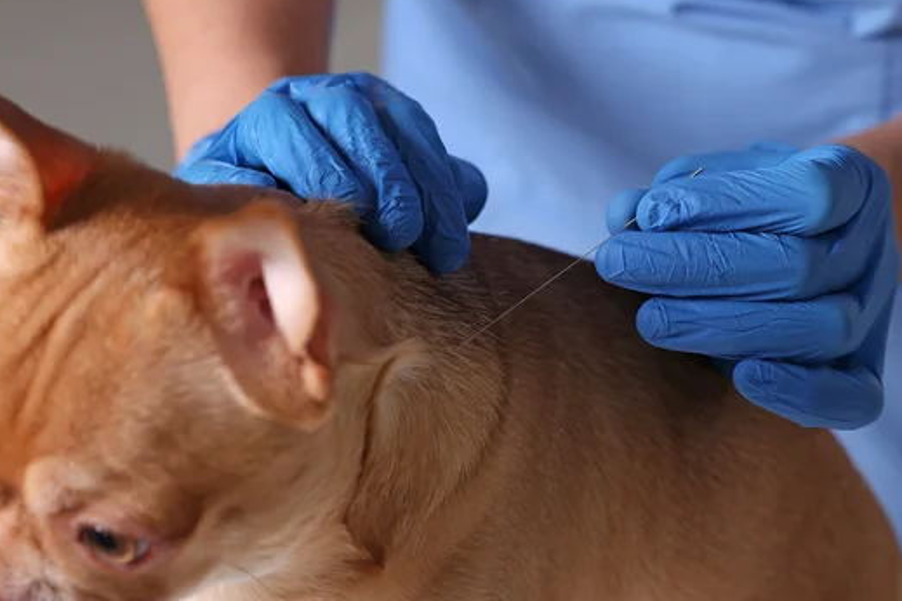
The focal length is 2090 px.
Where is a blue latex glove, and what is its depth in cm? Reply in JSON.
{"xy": [353, 160], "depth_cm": 64.2}
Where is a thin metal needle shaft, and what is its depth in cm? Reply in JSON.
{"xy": [551, 280], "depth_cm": 65.4}
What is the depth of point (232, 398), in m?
0.526
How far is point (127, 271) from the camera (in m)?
0.533
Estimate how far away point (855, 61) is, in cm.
83.9
